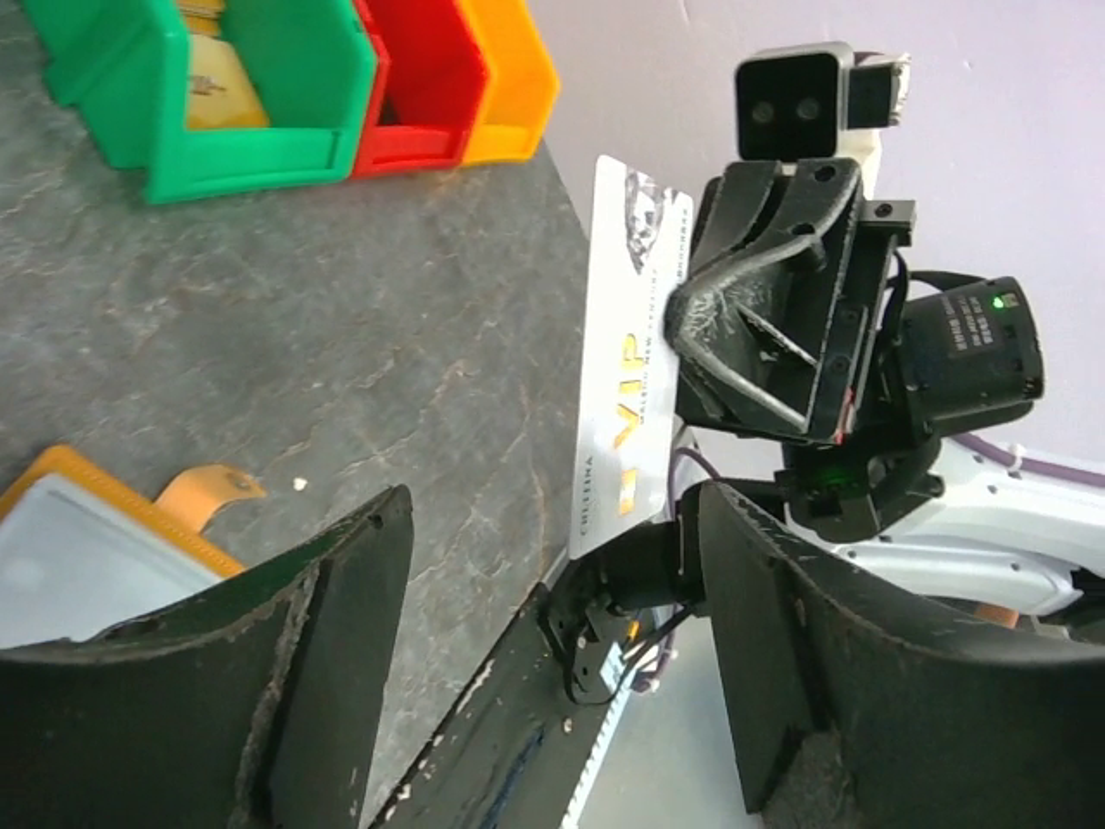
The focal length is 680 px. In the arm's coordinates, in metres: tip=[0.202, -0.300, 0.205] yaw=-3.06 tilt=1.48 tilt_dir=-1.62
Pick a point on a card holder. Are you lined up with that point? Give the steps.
Card holder: pixel (78, 544)
Spot straight below the gripper: (118, 632)
Offset right in the image: about -0.026 m
Offset up in the image: about 0.023 m
Image right, in the arm's axes = (cos(yaw), sin(yaw)) = (cos(-3.06), sin(-3.06)) = (-0.997, -0.082)
Image up, in the arm's axes = (-sin(yaw), cos(yaw)) = (0.082, -0.997)
Move = offset right * image right + offset up * image up = -0.026 * (-0.997, -0.082) + 0.023 * (0.082, -0.997) = (0.028, -0.021) m
New position = tip + move = (0.202, -0.300) + (0.028, -0.021) = (0.230, -0.321) m
Length of the move = sqrt(0.028^2 + (-0.021)^2) = 0.035 m
Lined up (within 0.02 m)? 0.035 >= 0.02, so no
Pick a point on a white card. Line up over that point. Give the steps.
White card: pixel (631, 354)
Spot straight below the gripper: (118, 632)
Offset right in the image: about 0.003 m
Offset up in the image: about 0.034 m
Image right, in the arm's axes = (cos(yaw), sin(yaw)) = (cos(-3.06), sin(-3.06)) = (-0.997, -0.082)
Image up, in the arm's axes = (-sin(yaw), cos(yaw)) = (0.082, -0.997)
Move = offset right * image right + offset up * image up = 0.003 * (-0.997, -0.082) + 0.034 * (0.082, -0.997) = (0.000, -0.034) m
New position = tip + move = (0.202, -0.300) + (0.000, -0.034) = (0.202, -0.334) m
Length of the move = sqrt(0.000^2 + (-0.034)^2) = 0.034 m
Already lined up (within 0.02 m)? 0.034 >= 0.02, so no
